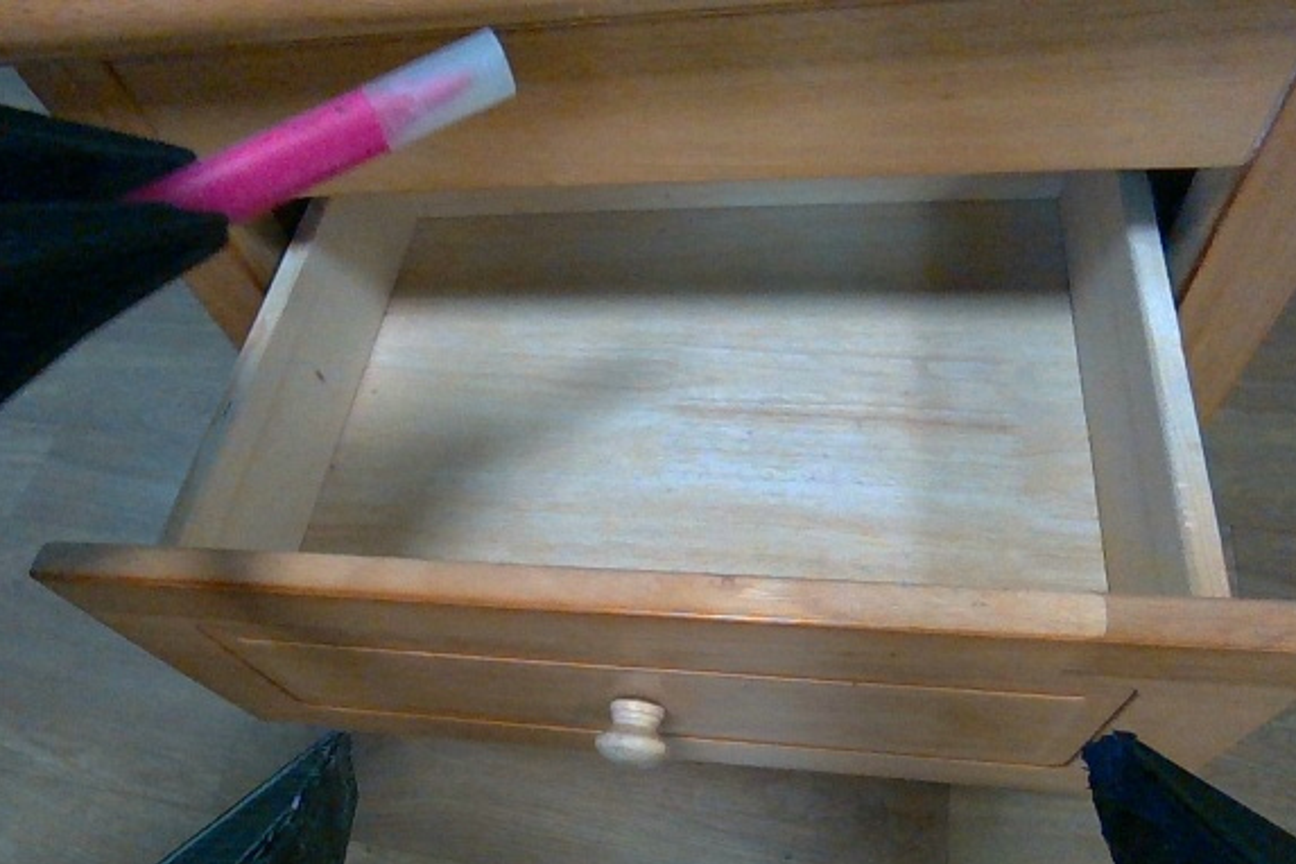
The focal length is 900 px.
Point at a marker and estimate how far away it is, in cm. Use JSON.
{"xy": [340, 136], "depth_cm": 19.9}
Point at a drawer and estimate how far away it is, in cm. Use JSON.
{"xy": [677, 607], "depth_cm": 23.8}
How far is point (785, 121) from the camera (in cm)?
28.6
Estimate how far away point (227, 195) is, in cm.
19.6
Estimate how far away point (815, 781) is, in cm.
60.8
